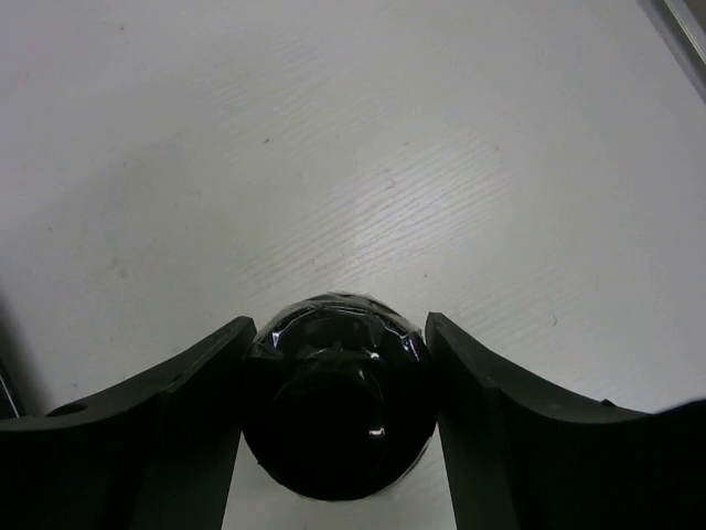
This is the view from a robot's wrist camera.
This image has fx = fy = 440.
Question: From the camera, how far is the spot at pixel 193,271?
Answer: approx. 23.1 cm

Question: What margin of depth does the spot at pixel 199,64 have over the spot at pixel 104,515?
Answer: approx. 17.7 cm

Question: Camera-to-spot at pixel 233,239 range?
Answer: approx. 23.3 cm

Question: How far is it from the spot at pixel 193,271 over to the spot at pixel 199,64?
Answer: approx. 11.7 cm

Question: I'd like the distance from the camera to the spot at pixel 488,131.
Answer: approx. 24.1 cm

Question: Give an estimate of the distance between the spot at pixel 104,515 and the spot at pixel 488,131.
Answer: approx. 23.8 cm

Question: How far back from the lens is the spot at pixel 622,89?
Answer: approx. 24.6 cm

